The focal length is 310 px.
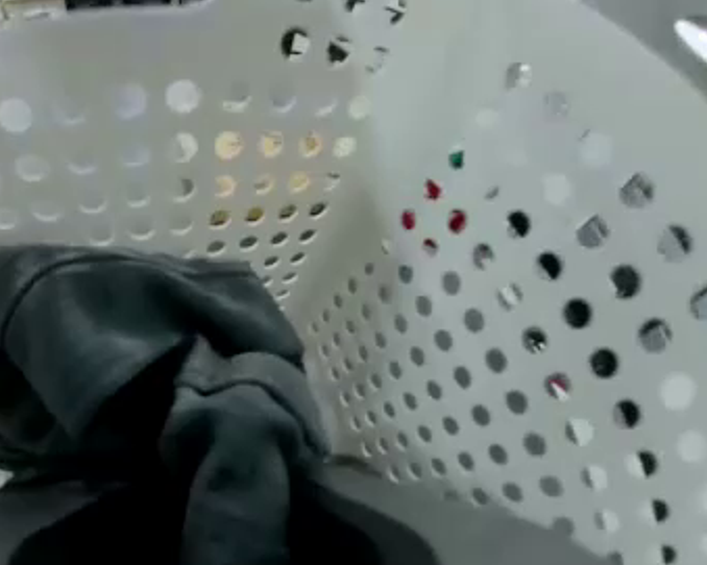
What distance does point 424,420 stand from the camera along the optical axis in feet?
0.466

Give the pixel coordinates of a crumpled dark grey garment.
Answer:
(119, 357)

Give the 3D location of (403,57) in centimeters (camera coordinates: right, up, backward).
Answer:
(2.1, 7.3, -9.7)

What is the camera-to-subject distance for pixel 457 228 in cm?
12.1

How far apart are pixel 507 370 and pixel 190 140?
12.8cm

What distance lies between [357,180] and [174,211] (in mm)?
75

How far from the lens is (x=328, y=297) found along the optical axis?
0.184m

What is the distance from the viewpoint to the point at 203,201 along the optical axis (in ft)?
0.326

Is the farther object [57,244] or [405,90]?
[405,90]

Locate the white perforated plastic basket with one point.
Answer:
(566, 328)

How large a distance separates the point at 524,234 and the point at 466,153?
0.034 metres

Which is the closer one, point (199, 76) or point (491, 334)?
point (199, 76)

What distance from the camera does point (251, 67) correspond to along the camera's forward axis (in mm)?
76

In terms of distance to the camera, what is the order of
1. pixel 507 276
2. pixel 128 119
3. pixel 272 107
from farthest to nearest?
pixel 507 276 → pixel 272 107 → pixel 128 119

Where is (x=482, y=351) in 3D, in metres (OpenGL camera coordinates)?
(0.048, -0.024, -0.119)

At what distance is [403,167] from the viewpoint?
0.129 metres

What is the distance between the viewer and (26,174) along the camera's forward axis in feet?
0.175

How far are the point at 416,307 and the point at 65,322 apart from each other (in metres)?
0.136

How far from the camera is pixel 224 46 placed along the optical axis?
6.7 centimetres
